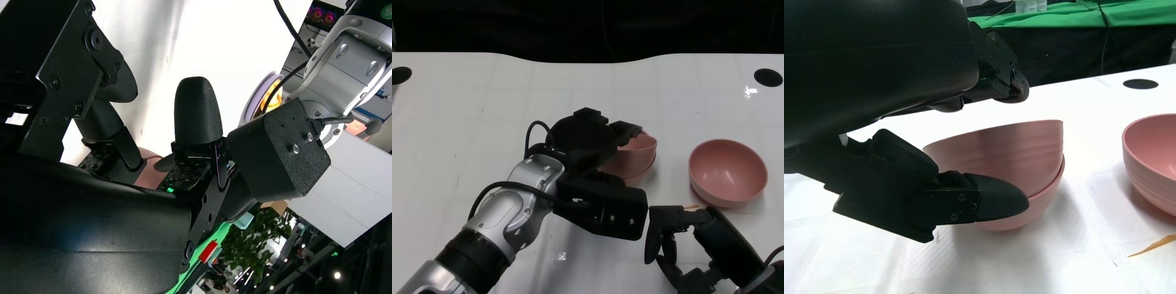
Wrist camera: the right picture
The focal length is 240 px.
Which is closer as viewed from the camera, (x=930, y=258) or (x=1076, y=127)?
(x=930, y=258)

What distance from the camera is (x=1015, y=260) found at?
0.196m

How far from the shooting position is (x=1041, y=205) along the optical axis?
19.2 centimetres

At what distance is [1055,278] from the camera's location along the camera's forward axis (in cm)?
18.0

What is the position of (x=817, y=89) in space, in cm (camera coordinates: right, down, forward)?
(-3.9, -1.3, 5.6)

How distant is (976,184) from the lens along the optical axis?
0.365 ft

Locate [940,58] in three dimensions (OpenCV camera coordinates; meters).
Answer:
(-0.013, -0.027, 0.073)

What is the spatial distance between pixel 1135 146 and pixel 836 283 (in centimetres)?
30.1

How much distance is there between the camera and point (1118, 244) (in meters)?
0.196

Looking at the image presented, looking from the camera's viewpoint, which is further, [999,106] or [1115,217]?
[999,106]

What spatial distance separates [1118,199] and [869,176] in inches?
9.12

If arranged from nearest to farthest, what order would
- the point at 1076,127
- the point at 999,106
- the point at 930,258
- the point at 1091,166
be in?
1. the point at 930,258
2. the point at 1091,166
3. the point at 1076,127
4. the point at 999,106

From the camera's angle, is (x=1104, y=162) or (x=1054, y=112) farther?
(x=1054, y=112)

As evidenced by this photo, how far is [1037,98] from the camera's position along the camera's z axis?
0.480 m

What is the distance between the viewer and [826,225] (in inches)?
10.07

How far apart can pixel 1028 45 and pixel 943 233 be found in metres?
0.708

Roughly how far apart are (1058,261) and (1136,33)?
86.2cm

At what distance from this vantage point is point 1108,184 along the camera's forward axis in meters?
0.256

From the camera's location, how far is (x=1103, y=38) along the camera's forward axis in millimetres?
779

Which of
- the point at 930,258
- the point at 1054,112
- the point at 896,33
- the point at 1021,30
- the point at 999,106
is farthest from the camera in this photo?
the point at 1021,30

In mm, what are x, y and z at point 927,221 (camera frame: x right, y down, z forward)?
(-24, 32, 103)

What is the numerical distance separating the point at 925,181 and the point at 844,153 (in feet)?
0.108

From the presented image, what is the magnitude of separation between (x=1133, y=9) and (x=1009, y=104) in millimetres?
614
